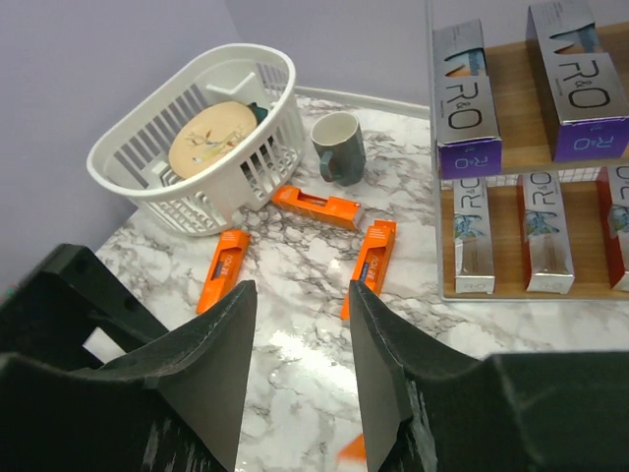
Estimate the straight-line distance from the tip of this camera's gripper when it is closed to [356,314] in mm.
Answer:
32

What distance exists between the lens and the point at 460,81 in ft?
1.118

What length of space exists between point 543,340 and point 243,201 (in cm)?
49.8

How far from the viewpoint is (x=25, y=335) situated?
0.187m

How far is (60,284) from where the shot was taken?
0.643 feet

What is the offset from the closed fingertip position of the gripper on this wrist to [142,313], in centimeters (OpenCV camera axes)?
(-9.4, 2.3, 7.1)

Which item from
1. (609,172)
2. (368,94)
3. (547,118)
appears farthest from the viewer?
(368,94)

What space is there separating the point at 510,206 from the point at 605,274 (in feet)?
0.499

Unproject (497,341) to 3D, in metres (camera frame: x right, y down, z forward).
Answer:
(0.227, 0.130, 0.482)

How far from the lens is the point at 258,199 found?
70.2cm

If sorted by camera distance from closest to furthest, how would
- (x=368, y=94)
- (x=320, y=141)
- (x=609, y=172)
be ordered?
(x=609, y=172), (x=320, y=141), (x=368, y=94)

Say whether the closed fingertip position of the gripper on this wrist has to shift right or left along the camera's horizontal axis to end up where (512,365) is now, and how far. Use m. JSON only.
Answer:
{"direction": "right", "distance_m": 0.023}

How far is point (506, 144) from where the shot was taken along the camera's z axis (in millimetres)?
337

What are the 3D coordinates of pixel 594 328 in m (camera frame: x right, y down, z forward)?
(0.333, 0.109, 0.459)

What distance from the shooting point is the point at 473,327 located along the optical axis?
0.501 m

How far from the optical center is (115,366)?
0.238 feet

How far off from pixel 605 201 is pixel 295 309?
1.497 ft

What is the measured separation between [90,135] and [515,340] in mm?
819

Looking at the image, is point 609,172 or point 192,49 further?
point 192,49

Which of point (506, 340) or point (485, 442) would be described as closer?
point (485, 442)

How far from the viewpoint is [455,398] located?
0.045 m

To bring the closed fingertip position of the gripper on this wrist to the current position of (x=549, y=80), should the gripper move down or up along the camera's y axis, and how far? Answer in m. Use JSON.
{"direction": "up", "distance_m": 0.148}

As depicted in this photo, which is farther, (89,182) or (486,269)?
(89,182)

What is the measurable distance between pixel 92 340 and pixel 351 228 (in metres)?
0.489

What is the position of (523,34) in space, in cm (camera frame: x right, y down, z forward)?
(30.6, -30.2, 56.6)

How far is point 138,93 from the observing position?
0.802 metres

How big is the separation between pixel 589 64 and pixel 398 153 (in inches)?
16.34
